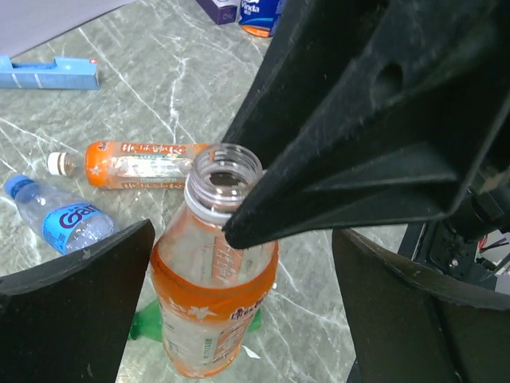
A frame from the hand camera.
### Quick one: tapping the green bottle at (x=147, y=322) to move it nearer the blue cap at (x=18, y=181). left or right side, as seen in the image?
right

### If a bug swapped left and right in a detector, which object would it wrongly call the right one, the blue cap at (x=18, y=181) or the green bottle at (x=147, y=322)?
the blue cap

### Pushing the orange bottle at (x=115, y=163) from its right side in the image, would it travel toward the edge or the middle of the photo?
the edge

